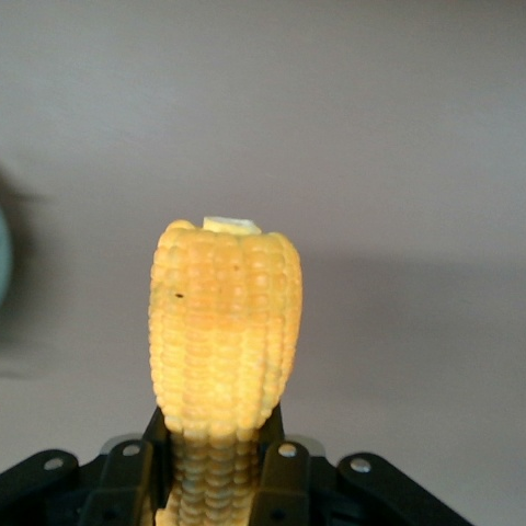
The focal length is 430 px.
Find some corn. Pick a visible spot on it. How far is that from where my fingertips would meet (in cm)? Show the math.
Where the fingertips would meet: at (222, 419), depth ~ 16.4 cm
Corn: at (224, 312), depth ~ 12.0 cm
Forward = object depth - fingertip depth = 12.0 - 16.4 = -4.4 cm
Right of the fingertips ~ 0.3 cm
Down from the fingertips ~ -4.6 cm
Straight-line distance = sqrt(forward**2 + right**2 + down**2) = sqrt((-4.4)**2 + 0.3**2 + (-4.6)**2) = 6.4 cm
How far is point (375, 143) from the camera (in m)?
0.469
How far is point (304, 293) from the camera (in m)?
0.507
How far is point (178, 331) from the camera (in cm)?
12.2
